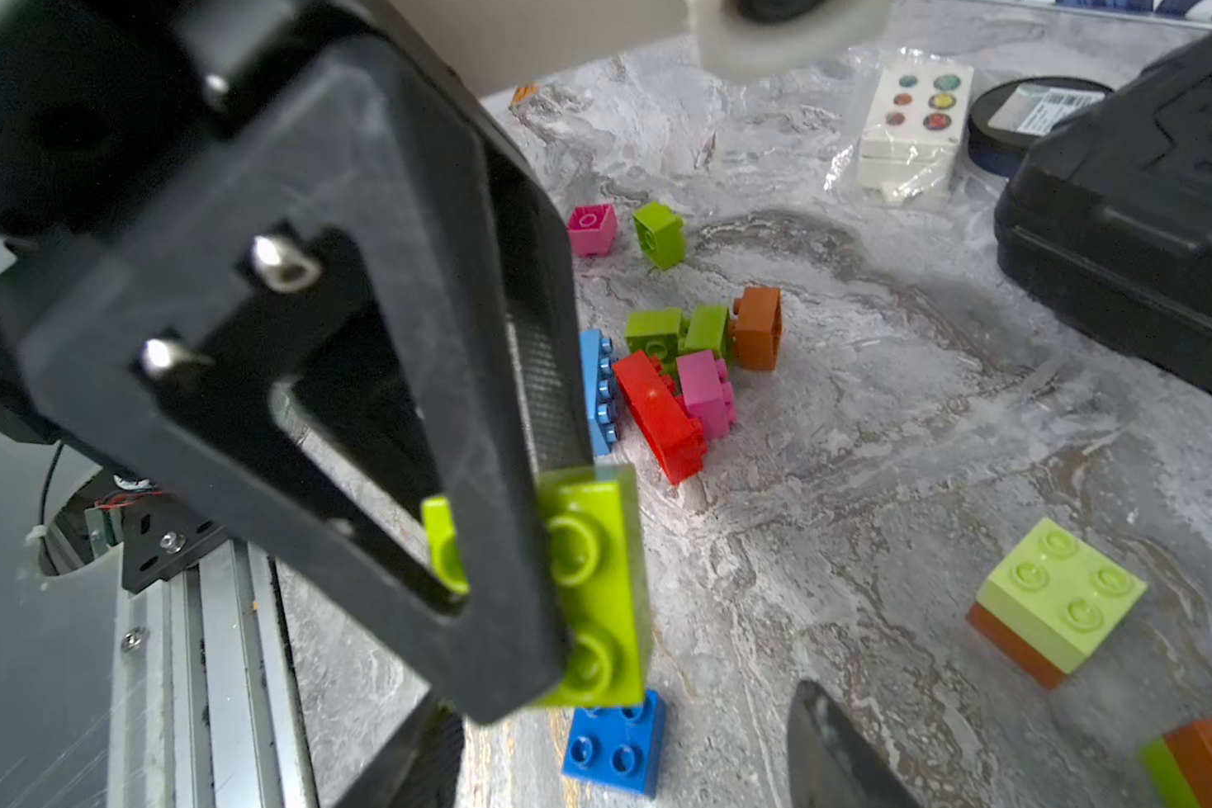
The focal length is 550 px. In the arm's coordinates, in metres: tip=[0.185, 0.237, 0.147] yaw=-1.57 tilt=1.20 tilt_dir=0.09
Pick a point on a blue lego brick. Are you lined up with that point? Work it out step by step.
Blue lego brick: pixel (614, 735)
Where the gripper would land if lowered straight down: (630, 717)
Gap right in the picture ≈ -0.034 m
Gap up in the picture ≈ 0.026 m (as if seen from straight overhead; perspective puts the point's pixel below the landing spot)
Picture right, in the arm's axes = (cos(yaw), sin(yaw)) = (cos(-1.57), sin(-1.57)) = (0.001, -1.000)
Picture up, in the arm's axes = (-sin(yaw), cos(yaw)) = (1.000, 0.001)
Move = gap right × picture right + gap up × picture up = -0.034 × (0.001, -1.000) + 0.026 × (1.000, 0.001) = (0.026, 0.034) m
New position = tip + move = (0.185, 0.237) + (0.026, 0.034) = (0.211, 0.271) m
Length of the move = √(0.026² + 0.034²) = 0.043 m
Lined up (within 0.02 m)? 0.043 ≥ 0.02, so no
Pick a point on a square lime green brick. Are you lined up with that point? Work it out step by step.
Square lime green brick: pixel (1055, 591)
Where the gripper would land if lowered straight down: (630, 717)
Gap right in the picture ≈ 0.119 m
Gap up in the picture ≈ 0.053 m
Picture right, in the arm's axes = (cos(yaw), sin(yaw)) = (cos(-1.57), sin(-1.57)) = (0.001, -1.000)
Picture up, in the arm's axes = (-sin(yaw), cos(yaw)) = (1.000, 0.001)
Move = gap right × picture right + gap up × picture up = 0.119 × (0.001, -1.000) + 0.053 × (1.000, 0.001) = (0.053, -0.119) m
New position = tip + move = (0.185, 0.237) + (0.053, -0.119) = (0.238, 0.118) m
Length of the move = √(0.053² + (-0.119)²) = 0.130 m
Lined up (within 0.02 m)? 0.130 ≥ 0.02, so no
